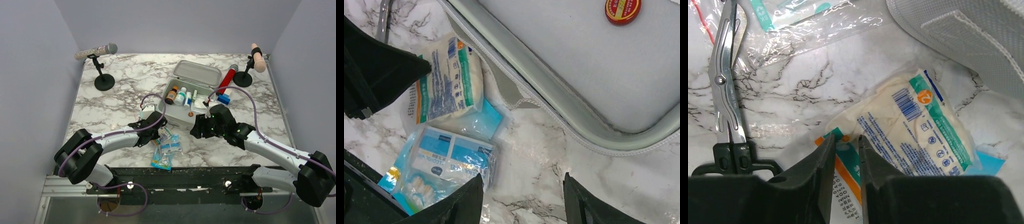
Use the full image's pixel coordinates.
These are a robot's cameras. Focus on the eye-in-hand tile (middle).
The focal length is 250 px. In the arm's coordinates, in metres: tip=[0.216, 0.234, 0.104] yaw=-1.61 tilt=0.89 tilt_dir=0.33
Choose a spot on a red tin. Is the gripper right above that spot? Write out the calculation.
Red tin: at (622, 8)
Spot straight below the gripper: (565, 164)
Gap right in the image ≈ 0.051 m
Gap up in the image ≈ 0.122 m
Image right, in the arm's axes = (cos(yaw), sin(yaw)) = (cos(-1.61), sin(-1.61)) = (-0.039, -0.999)
Image up, in the arm's axes = (-sin(yaw), cos(yaw)) = (0.999, -0.039)
Move = gap right × image right + gap up × image up = 0.051 × (-0.039, -0.999) + 0.122 × (0.999, -0.039) = (0.120, -0.056) m
Goal = tip + move = (0.216, 0.234) + (0.120, -0.056) = (0.336, 0.178) m
Distance to move = √(0.120² + (-0.056)²) = 0.132 m
Lined up (within 0.02 m)? 0.132 ≥ 0.02, so no
